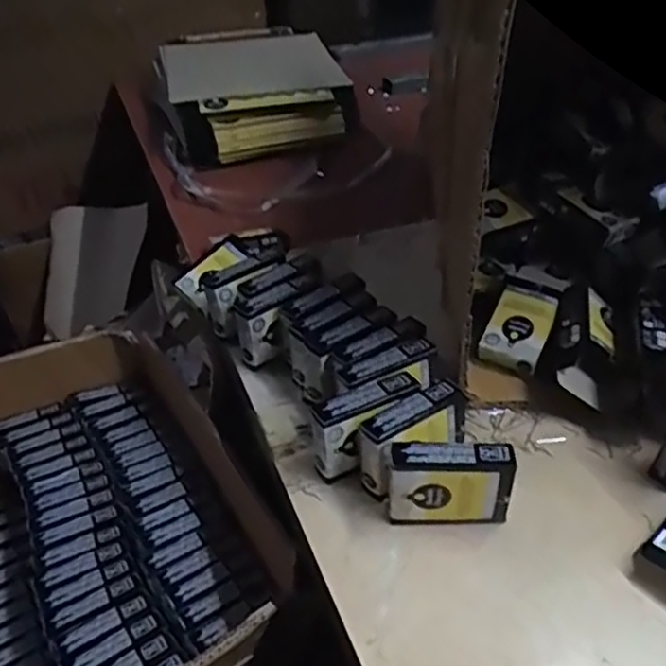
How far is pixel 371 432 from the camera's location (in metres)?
0.417

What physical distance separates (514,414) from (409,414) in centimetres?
11.5

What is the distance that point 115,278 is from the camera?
1.057 meters

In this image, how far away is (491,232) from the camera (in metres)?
0.574

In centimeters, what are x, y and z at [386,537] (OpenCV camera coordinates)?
(3.3, 12.6, 41.9)

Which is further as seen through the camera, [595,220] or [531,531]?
[595,220]

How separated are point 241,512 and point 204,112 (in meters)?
0.518

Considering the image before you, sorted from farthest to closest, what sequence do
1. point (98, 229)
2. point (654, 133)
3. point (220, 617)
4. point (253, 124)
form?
point (98, 229) > point (253, 124) > point (654, 133) > point (220, 617)

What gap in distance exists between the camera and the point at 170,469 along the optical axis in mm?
614

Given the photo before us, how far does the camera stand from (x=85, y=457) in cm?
63.9

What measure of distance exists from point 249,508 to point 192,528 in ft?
0.214

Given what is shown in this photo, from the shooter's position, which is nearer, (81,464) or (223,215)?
(81,464)

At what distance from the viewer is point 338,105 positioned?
34.96 inches

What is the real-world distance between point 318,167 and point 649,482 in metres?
0.550

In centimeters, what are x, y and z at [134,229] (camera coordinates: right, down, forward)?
(-30.1, -15.7, 103.8)

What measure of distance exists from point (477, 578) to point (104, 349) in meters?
0.452

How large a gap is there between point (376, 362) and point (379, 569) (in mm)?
136

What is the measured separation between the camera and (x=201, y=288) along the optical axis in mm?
588

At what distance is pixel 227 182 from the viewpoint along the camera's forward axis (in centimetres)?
81.3

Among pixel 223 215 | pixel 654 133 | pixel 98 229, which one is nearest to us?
pixel 654 133

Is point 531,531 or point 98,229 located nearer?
point 531,531

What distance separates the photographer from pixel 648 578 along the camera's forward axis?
0.390 metres

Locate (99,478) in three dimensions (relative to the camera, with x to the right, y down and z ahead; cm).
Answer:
(-21.0, 13.1, 61.6)
